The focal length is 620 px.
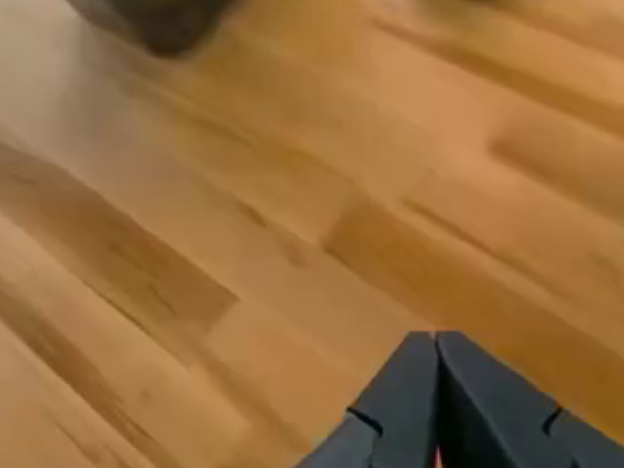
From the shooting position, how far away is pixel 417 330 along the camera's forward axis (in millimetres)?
293

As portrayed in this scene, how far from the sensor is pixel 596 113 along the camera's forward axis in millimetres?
312

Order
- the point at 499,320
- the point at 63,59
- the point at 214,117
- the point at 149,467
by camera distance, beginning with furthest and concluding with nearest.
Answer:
the point at 63,59, the point at 214,117, the point at 149,467, the point at 499,320

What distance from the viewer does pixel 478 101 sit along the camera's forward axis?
1.101ft

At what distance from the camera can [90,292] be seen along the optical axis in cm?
35.7

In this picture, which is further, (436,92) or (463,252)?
(436,92)

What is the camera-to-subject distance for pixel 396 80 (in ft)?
1.173

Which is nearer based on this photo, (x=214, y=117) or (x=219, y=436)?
(x=219, y=436)

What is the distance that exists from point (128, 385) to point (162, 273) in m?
0.062

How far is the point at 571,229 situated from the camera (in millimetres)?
290

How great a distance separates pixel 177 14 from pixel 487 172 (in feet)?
0.706

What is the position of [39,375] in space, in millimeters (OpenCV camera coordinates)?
(-143, 76, 344)

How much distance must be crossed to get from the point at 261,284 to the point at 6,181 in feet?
0.633

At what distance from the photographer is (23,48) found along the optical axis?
1.513 feet

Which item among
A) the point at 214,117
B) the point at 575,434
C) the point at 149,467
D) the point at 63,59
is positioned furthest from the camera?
the point at 63,59

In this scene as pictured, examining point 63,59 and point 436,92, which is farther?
point 63,59

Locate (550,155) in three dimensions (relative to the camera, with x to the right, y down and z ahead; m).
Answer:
(0.125, -0.041, 0.310)

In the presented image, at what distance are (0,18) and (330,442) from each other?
508mm

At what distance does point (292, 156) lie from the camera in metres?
0.356

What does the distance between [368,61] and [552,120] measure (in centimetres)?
11.5

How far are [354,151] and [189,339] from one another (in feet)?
0.441

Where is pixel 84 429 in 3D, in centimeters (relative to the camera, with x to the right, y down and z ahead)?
(-11.3, 9.8, 32.3)

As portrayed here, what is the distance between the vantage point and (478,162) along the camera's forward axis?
32.1 centimetres
